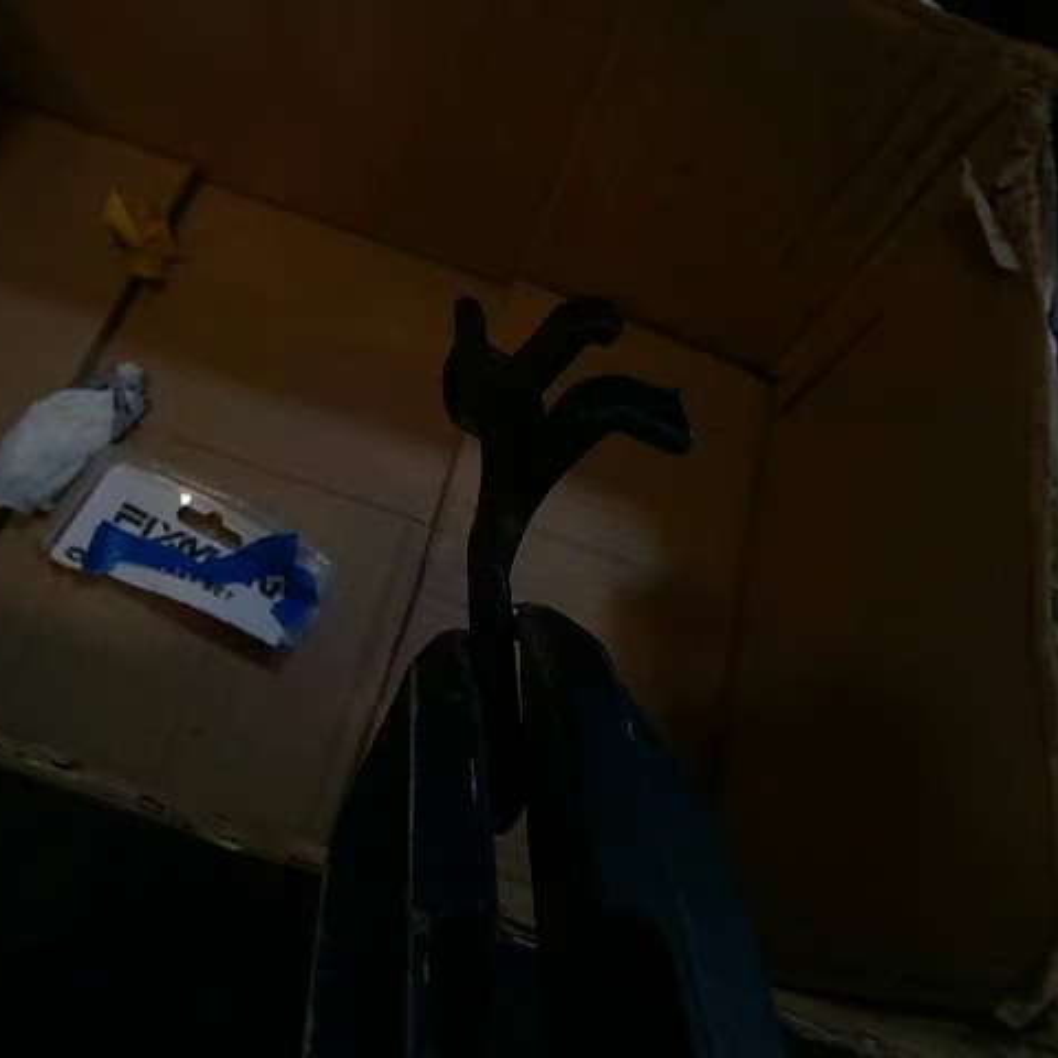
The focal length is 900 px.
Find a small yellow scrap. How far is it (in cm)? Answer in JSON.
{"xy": [139, 225], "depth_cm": 38.3}
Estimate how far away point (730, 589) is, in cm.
36.4
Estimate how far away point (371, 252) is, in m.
0.410
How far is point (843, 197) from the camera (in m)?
0.331
